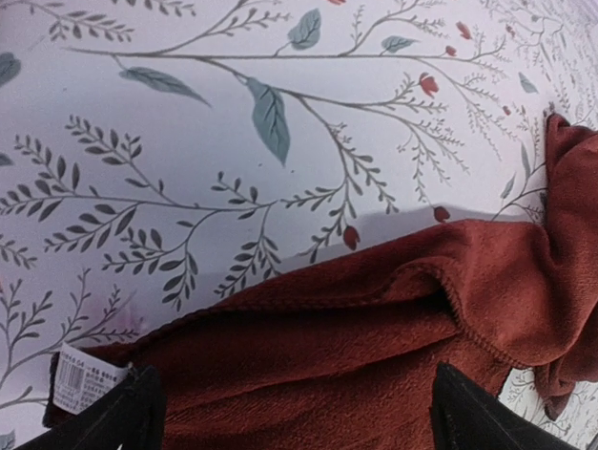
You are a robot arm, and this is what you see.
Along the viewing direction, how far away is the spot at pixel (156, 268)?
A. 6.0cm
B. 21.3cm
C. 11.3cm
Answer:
C.
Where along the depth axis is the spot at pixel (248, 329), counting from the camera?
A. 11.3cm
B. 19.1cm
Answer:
A.
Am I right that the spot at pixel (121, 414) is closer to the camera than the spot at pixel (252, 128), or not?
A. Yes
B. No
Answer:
A.
